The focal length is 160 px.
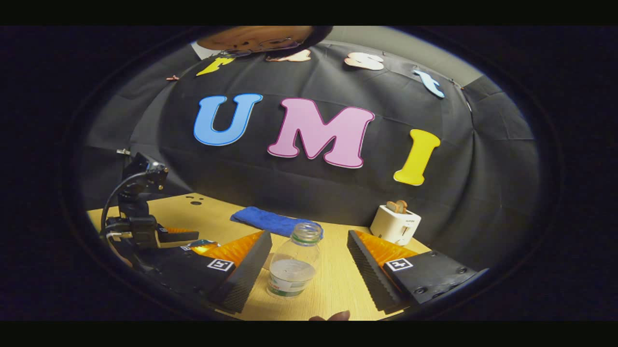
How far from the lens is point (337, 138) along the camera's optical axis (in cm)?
66.6

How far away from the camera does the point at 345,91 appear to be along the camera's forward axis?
0.60 m

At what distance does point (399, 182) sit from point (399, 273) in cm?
77.4

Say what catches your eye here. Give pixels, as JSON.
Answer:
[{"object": "white toaster", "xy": [396, 224]}, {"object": "folded blue towel", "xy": [263, 220]}, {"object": "uncapped water bottle", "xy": [294, 265]}, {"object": "wooden table", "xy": [338, 289]}]

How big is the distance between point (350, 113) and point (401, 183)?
0.47 metres

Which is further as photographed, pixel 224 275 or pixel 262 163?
pixel 262 163

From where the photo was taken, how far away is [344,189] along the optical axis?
2.413 feet

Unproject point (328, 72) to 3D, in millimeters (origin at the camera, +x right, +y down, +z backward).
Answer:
(114, -644, -575)

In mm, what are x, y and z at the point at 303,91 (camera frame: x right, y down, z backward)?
(-8, -511, -614)

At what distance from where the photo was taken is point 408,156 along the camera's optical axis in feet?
2.19

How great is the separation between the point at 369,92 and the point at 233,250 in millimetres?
846

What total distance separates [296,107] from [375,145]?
41.3 cm

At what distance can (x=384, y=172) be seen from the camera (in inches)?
27.42

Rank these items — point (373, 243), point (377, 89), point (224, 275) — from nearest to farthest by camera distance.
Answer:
point (224, 275), point (373, 243), point (377, 89)

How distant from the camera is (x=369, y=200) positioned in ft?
2.44

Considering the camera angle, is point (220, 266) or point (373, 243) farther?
point (373, 243)

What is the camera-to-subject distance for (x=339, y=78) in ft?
1.91

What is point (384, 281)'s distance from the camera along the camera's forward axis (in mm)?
65
